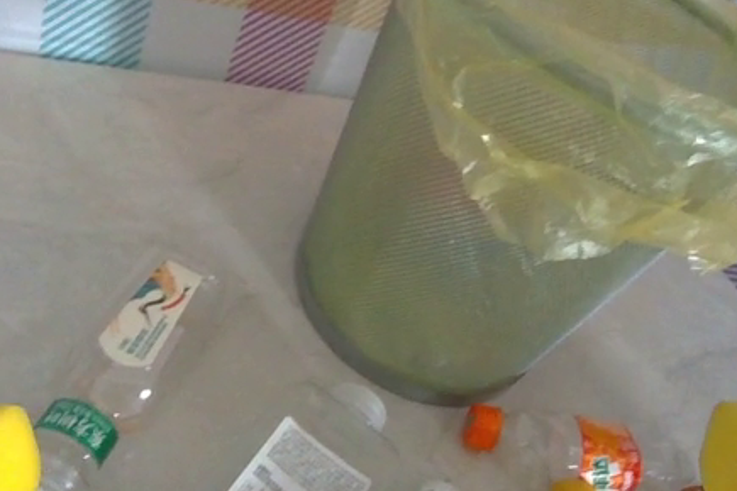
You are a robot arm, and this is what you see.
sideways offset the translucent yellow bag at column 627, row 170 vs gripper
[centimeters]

11.9cm to the right

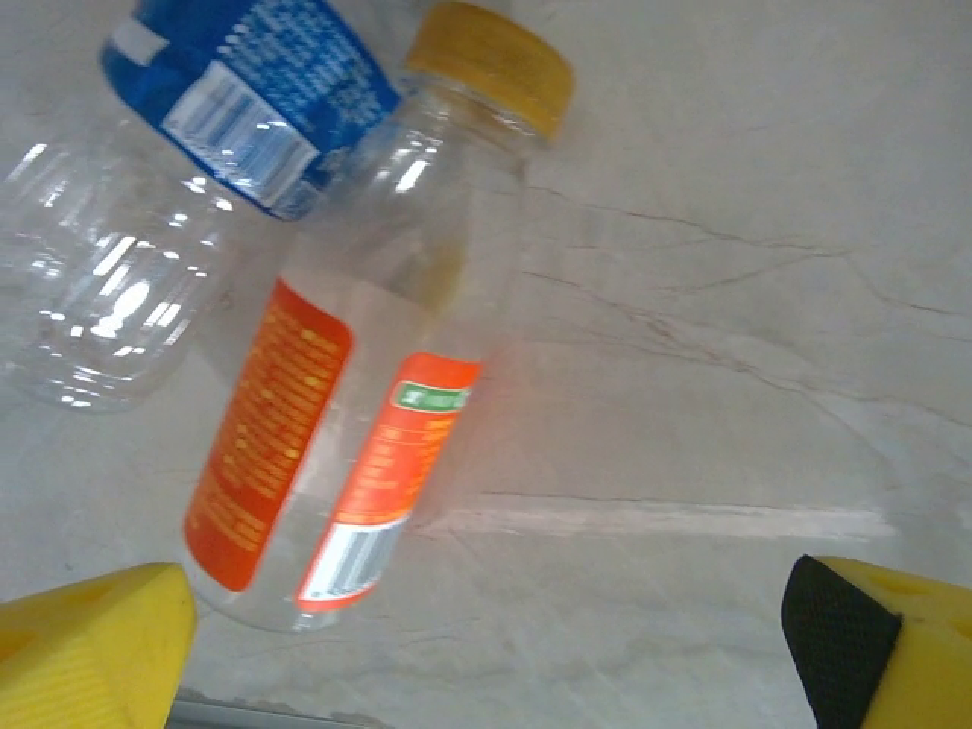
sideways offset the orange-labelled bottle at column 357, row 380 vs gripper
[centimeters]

2.9cm to the left

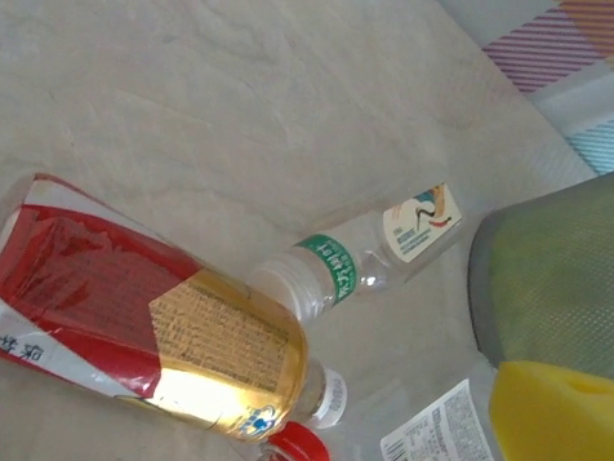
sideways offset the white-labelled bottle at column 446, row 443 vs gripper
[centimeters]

11.6cm to the right

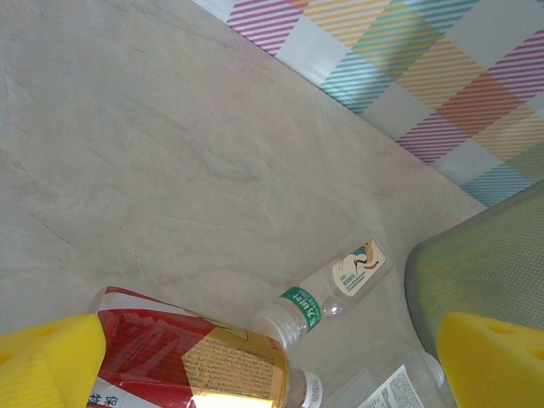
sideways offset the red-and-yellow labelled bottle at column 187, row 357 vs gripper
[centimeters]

5.0cm to the left

